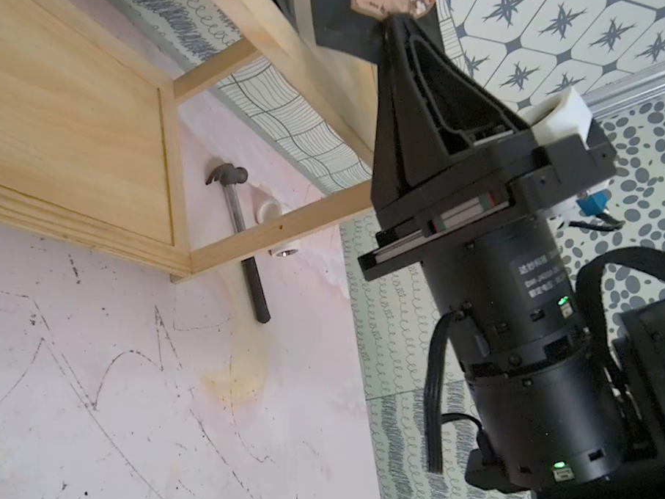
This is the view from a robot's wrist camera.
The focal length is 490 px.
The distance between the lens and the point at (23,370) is 27.5 cm.
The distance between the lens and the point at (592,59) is 73.4 cm.
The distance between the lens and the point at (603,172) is 20.1 cm.
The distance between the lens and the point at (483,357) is 20.8 cm.
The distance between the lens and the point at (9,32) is 31.6 cm.
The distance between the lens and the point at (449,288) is 21.5 cm.
